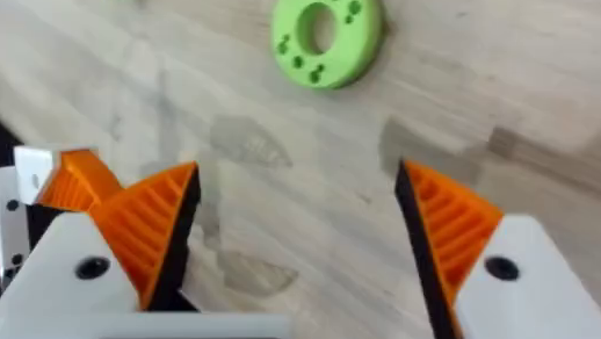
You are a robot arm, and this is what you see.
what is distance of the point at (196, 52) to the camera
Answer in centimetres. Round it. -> 42 centimetres
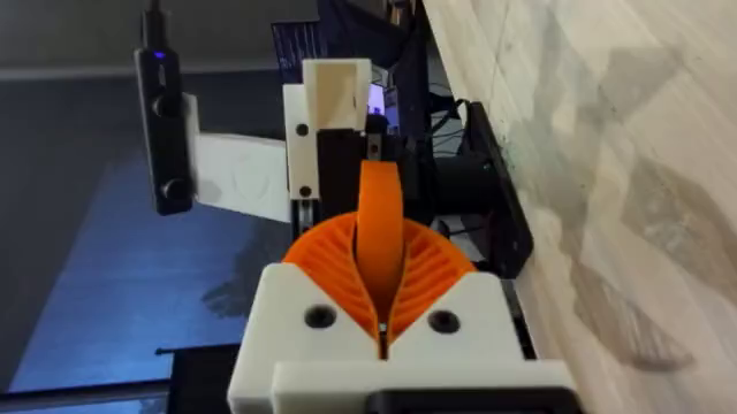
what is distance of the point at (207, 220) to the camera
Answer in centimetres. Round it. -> 244 centimetres
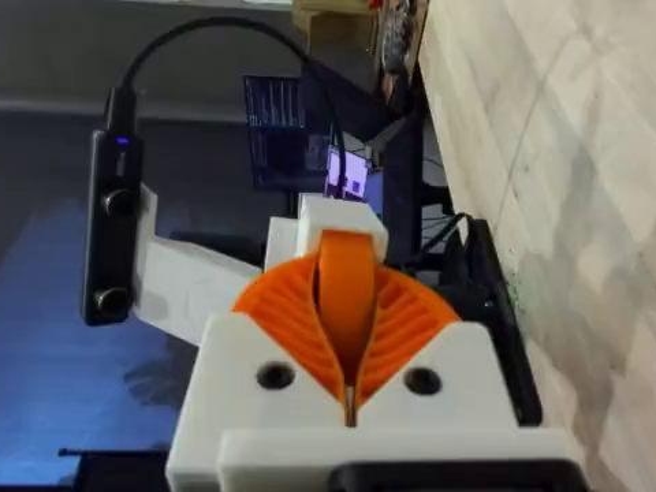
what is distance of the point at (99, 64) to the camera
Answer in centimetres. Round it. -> 293 centimetres
